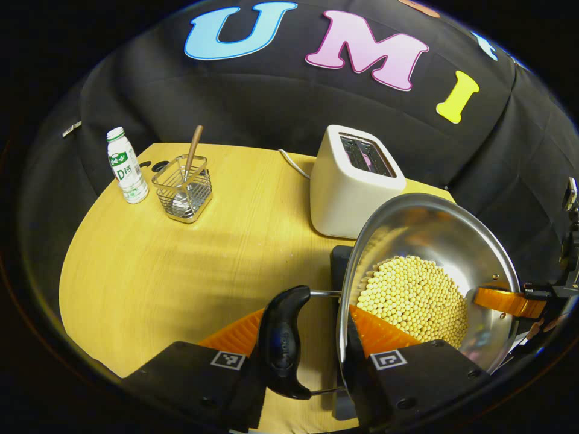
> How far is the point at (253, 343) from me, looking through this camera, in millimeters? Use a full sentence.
The distance between the lens and the point at (253, 343) is 82 millimeters.
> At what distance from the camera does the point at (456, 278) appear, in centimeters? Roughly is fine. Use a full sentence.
Along the camera's viewing axis, the point at (456, 278) is 18 centimeters out.
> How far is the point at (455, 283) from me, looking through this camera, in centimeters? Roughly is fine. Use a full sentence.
The estimated depth of the point at (455, 283) from the camera is 18 centimeters.
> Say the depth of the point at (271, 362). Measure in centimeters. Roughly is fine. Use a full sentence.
From where the picture was taken, the point at (271, 362) is about 7 centimeters away.
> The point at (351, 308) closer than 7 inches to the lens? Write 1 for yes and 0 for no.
1
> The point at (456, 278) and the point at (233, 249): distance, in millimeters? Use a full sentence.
Taking depth into account, the point at (456, 278) and the point at (233, 249) are 361 millimeters apart.
